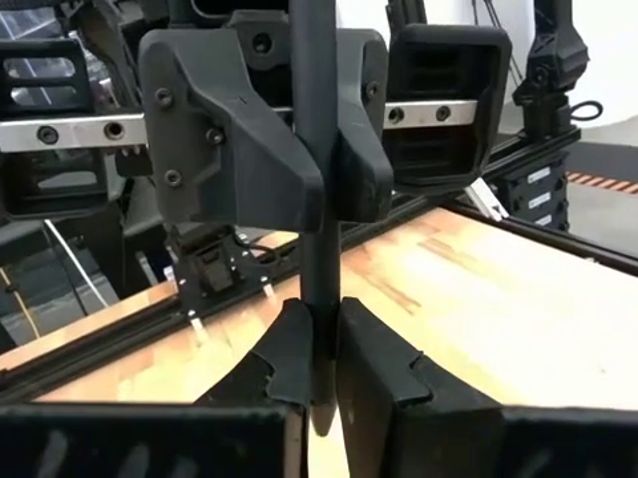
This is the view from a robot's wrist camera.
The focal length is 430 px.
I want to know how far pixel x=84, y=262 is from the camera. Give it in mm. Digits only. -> 841
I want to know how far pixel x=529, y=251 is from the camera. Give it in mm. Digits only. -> 502
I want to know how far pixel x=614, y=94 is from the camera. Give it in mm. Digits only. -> 2807
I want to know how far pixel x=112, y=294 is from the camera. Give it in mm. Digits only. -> 843
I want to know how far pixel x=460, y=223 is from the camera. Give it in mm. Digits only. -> 598
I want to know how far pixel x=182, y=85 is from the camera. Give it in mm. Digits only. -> 113
